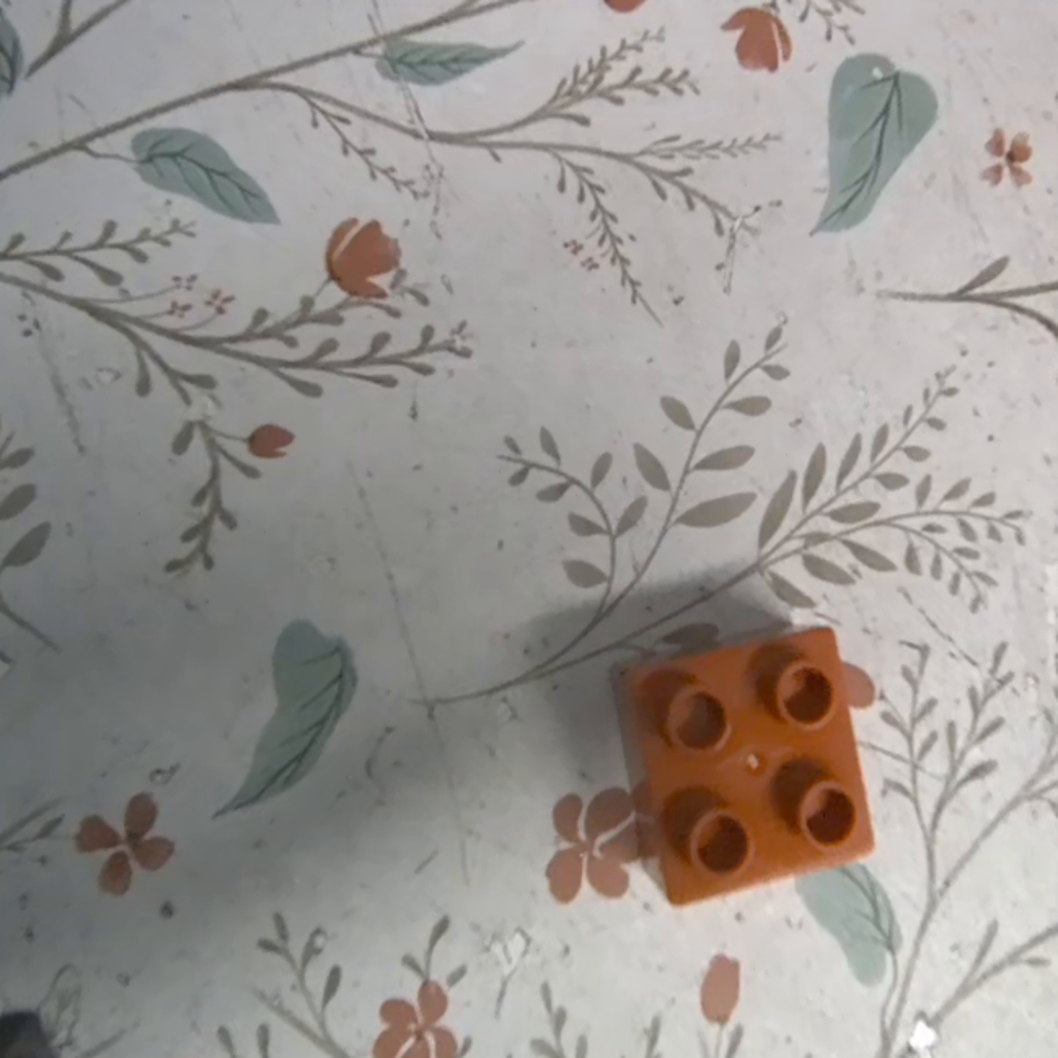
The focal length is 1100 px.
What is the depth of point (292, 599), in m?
0.166
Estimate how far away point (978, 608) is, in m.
0.187
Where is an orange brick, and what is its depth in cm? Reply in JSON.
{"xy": [745, 763], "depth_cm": 15.8}
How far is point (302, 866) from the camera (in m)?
0.162
